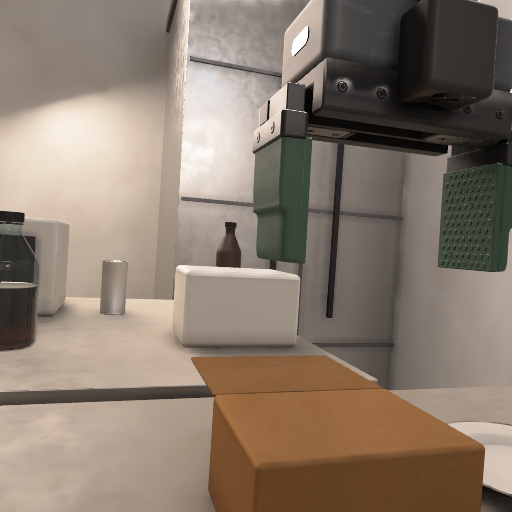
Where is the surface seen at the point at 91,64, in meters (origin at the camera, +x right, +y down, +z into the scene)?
(-0.940, -1.094, 2.588)

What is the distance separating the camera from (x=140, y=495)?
1.165ft

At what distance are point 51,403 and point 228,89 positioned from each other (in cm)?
158.9

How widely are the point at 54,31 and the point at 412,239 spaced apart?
2.229 meters

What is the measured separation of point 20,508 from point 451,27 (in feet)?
1.300

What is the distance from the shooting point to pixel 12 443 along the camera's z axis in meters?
0.428

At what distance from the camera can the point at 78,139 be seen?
8.481 feet

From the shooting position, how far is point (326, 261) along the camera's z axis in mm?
2041

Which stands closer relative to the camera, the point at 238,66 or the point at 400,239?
the point at 238,66

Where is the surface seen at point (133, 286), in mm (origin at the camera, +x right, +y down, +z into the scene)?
(-733, 182, 2709)

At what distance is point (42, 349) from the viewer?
73.6cm

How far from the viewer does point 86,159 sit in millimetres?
2602

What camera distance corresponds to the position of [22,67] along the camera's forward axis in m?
2.486

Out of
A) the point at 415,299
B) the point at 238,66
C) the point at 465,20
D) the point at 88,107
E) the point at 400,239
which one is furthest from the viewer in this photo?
the point at 88,107

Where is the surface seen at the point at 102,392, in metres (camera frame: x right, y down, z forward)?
(-0.193, 0.172, 0.570)

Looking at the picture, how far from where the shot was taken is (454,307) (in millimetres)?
1778

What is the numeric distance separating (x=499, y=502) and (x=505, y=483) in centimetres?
1.6

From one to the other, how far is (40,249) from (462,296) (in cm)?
147.9

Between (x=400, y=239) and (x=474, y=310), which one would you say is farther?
(x=400, y=239)

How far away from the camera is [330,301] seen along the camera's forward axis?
200.0cm

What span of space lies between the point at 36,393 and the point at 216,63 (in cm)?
160.5

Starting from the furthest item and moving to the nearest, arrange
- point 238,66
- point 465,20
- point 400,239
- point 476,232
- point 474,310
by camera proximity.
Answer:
point 400,239 > point 238,66 > point 474,310 > point 476,232 > point 465,20

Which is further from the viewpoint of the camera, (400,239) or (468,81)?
(400,239)
